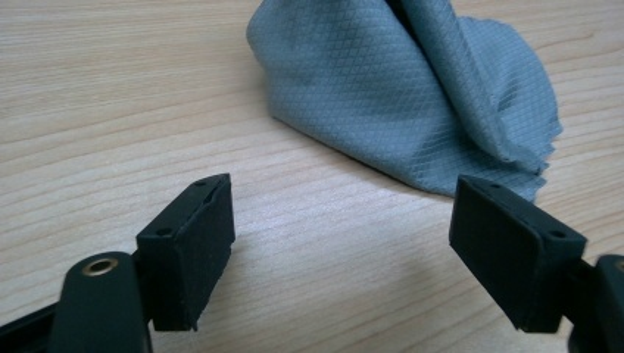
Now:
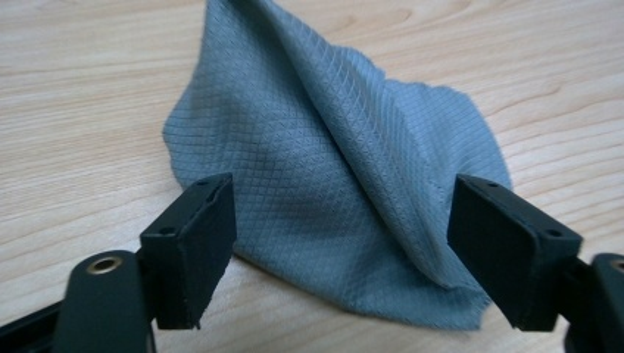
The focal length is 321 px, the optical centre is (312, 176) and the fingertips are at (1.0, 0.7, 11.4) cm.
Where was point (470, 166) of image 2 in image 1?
[517, 82]
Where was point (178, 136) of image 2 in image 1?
[266, 26]
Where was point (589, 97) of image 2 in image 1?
[620, 43]
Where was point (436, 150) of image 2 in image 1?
[486, 67]
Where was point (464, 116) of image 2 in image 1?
[510, 42]
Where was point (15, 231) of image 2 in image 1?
[109, 114]
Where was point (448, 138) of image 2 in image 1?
[496, 58]
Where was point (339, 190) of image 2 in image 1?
[415, 71]
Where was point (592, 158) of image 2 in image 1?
out of view
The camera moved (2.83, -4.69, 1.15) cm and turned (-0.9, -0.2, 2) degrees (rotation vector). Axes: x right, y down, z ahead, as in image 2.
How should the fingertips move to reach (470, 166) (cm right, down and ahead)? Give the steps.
Same point in image 1: (517, 82)
Lens distortion: small
Without the rotation = (517, 82) rotated by (0.9, 0.2, -2) degrees = (516, 69)
Shift in y = 69 - 166 = -97 px
Pixels from centre = 69 - 176 = -107 px
Depth = (focal length × move down - pixels from centre × move ahead) / shift = (321 × (-4.69) - (-107) × 1.15) / (-97) = (-1505.49 - (-123.05)) / (-97) = -1382.44 / (-97) = 14.3 cm
Right of the camera = (x - centre x) × depth / focal length = (470 - 312) × 14.3 / 321 = 7.0 cm
Down from the camera = (y - centre y) × depth / focal length = (166 - 176) × 14.3 / 321 = -0.4 cm
From the fingertips = (right, down, depth) - fingertips = (7.0, -0.4, 14.3) - (1.0, 0.7, 11.4) = (6.0, -1.1, 2.9) cm
Would the fingertips close on that exact spot? no
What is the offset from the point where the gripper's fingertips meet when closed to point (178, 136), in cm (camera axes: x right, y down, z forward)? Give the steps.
Same point in image 1: (266, 26)
Lens distortion: small
Without the rotation = (266, 26) rotated by (0.9, 0.2, -2) degrees = (261, 22)
Shift in y = 22 - 136 = -114 px
Pixels from centre = 22 - 176 = -154 px
Depth = (focal length × move down - pixels from centre × move ahead) / shift = (321 × (-4.69) - (-154) × 1.15) / (-114) = (-1505.49 - (-177.1)) / (-114) = -1328.39 / (-114) = 11.7 cm
Right of the camera = (x - centre x) × depth / focal length = (178 - 312) × 11.7 / 321 = -4.9 cm
Down from the camera = (y - centre y) × depth / focal length = (136 - 176) × 11.7 / 321 = -1.5 cm
From the fingertips = (right, down, depth) - fingertips = (-4.9, -1.5, 11.7) - (1.0, 0.7, 11.4) = (-5.9, -2.2, 0.3) cm
Would the fingertips close on that exact spot? no
